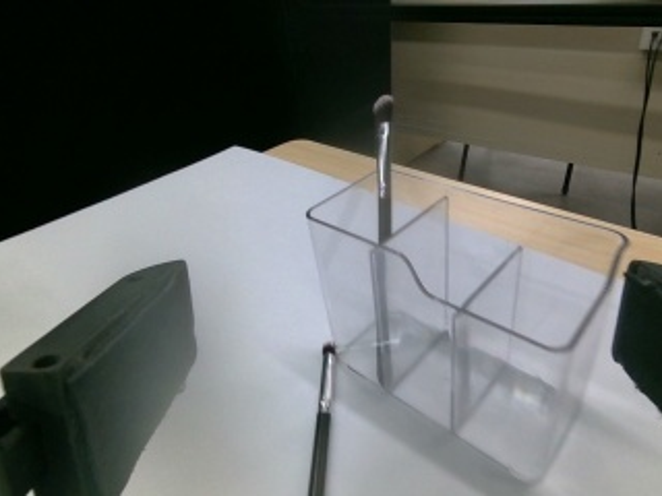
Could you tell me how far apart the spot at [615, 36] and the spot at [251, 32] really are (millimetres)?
About 916 millimetres, straight-line.
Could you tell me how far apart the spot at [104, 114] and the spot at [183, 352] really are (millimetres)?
About 779 millimetres, straight-line.
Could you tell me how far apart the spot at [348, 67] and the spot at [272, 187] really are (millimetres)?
About 787 millimetres, straight-line.
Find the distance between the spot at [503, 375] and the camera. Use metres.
Around 0.17 metres.
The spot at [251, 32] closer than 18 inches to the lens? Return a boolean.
False
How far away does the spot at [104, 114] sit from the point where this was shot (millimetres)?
About 744 millimetres.
